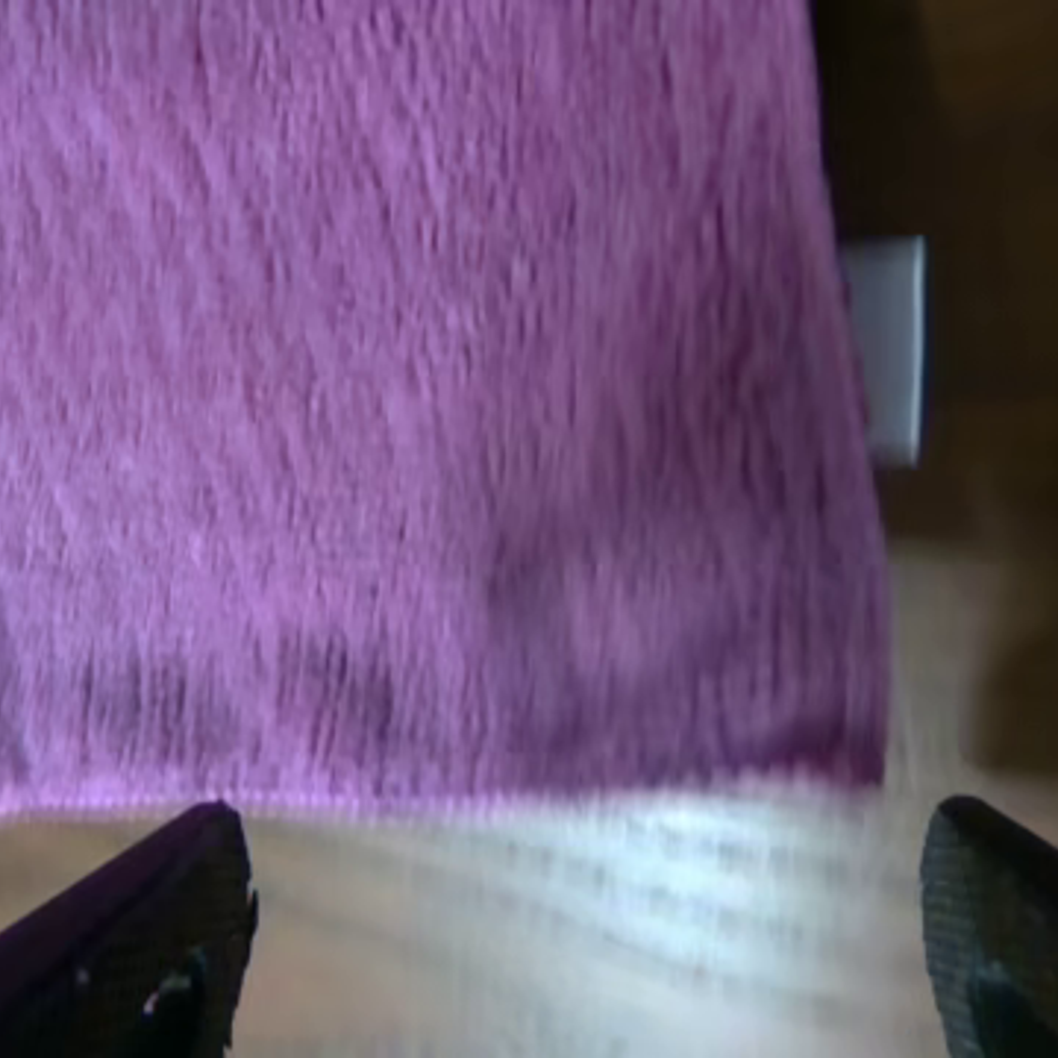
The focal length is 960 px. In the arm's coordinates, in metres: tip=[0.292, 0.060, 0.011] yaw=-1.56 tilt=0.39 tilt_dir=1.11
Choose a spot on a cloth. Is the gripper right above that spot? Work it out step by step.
Cloth: at (251, 401)
Going straight down, the gripper lands at: (601, 826)
Error right in the picture ≈ -0.053 m
Error up in the picture ≈ 0.042 m
Picture right, in the arm's axes = (cos(yaw), sin(yaw)) = (cos(-1.56), sin(-1.56)) = (0.011, -1.000)
Picture up, in the arm's axes = (-sin(yaw), cos(yaw)) = (1.000, 0.011)
Move = error right × picture right + error up × picture up = -0.053 × (0.011, -1.000) + 0.042 × (1.000, 0.011) = (0.041, 0.053) m
New position = tip + move = (0.292, 0.060) + (0.041, 0.053) = (0.333, 0.113) m
Length of the move = √(0.041² + 0.053²) = 0.067 m
Lined up (within 0.02 m)? 0.067 ≥ 0.02, so no
